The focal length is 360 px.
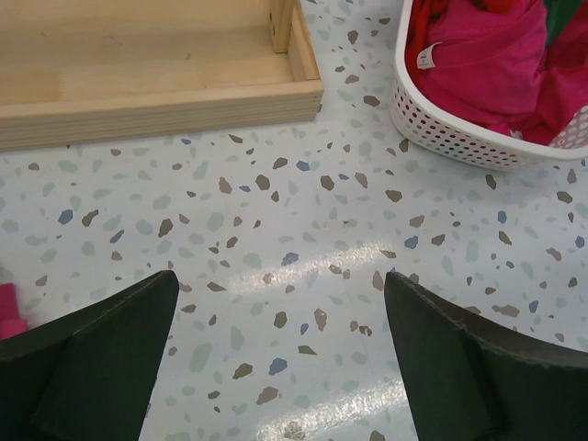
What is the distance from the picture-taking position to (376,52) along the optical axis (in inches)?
18.59

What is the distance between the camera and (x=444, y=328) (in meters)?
0.09

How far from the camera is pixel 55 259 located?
33.5 centimetres

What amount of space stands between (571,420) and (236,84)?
0.43m

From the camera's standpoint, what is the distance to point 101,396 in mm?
91

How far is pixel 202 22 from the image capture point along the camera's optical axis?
17.38 inches

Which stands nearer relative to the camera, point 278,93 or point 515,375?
point 515,375

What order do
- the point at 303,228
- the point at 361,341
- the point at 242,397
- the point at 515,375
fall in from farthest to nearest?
the point at 303,228 → the point at 361,341 → the point at 242,397 → the point at 515,375

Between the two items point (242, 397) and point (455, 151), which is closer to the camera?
point (242, 397)

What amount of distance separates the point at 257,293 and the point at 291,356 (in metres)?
0.07

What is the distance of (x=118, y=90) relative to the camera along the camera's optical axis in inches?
15.57

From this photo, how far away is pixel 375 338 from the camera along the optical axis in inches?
13.92

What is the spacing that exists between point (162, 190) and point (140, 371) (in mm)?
286

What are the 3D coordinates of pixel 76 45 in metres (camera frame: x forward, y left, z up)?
(0.406, 0.256, 0.204)

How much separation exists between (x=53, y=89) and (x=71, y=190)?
0.399ft

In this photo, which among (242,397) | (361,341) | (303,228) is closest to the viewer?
(242,397)

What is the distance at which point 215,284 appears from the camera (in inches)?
13.73

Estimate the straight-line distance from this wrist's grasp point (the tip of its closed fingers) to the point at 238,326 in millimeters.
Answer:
211

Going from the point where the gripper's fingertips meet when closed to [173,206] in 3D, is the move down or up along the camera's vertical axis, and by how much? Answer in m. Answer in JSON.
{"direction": "up", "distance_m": 0.042}

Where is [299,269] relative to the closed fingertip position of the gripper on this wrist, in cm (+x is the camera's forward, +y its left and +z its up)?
(21.7, -0.7, -2.3)

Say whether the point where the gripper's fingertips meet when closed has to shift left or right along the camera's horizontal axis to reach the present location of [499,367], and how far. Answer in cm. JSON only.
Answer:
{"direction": "right", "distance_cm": 4.6}

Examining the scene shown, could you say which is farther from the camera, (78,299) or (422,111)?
(422,111)

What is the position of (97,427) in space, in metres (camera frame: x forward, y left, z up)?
(0.090, 0.051, -0.052)

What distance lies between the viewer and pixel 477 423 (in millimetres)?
75

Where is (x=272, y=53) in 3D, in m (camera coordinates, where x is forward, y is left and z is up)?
(0.441, 0.034, 0.210)

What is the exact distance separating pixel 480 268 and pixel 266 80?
327mm

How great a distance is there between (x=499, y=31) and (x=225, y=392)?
1.328ft
